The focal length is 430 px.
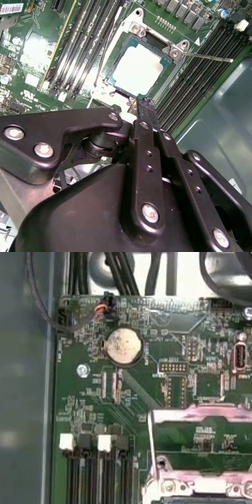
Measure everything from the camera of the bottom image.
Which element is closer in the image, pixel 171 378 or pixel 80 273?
pixel 171 378

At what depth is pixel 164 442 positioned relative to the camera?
0.24 metres

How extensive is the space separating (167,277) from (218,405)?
0.09m

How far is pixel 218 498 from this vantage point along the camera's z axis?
0.23m

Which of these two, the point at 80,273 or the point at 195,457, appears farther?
the point at 80,273

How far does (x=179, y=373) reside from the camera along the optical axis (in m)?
0.24

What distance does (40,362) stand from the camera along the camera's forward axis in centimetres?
24.0

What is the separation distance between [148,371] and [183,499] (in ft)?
0.25

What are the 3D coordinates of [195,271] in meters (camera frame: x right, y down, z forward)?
(0.043, -0.065, 0.261)

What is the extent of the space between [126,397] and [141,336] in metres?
0.04

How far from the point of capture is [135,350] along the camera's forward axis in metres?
0.24

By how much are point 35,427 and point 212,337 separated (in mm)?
110

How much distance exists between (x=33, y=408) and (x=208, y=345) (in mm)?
102

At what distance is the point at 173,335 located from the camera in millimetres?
246

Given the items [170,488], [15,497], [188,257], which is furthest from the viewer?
[188,257]

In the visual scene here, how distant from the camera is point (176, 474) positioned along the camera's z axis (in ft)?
0.75

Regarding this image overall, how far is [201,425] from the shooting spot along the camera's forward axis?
0.24m

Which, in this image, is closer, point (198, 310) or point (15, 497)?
point (15, 497)

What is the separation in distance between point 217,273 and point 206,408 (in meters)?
0.09

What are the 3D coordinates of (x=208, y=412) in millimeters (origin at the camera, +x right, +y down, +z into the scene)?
(47, 19, 237)

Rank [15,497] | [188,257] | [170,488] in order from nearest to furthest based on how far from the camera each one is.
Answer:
1. [15,497]
2. [170,488]
3. [188,257]

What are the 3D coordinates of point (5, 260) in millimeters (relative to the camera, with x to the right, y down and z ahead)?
(-52, -51, 199)

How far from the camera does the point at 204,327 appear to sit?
0.24 m
